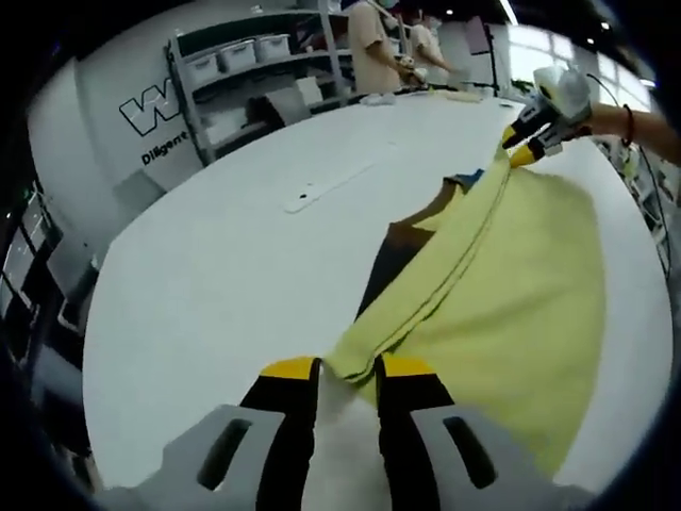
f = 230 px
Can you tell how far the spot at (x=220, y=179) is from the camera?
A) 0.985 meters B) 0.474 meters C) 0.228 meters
B)
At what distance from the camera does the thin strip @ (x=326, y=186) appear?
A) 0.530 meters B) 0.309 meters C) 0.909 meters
B)
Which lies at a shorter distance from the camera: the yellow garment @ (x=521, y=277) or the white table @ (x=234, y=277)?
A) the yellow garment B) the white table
A)
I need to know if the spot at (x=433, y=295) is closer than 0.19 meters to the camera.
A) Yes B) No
A)
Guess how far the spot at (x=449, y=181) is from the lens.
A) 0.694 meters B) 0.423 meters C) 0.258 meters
C)
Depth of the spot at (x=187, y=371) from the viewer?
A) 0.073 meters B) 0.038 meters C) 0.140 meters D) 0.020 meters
C)
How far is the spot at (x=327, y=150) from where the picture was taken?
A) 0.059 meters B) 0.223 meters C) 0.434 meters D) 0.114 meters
C)
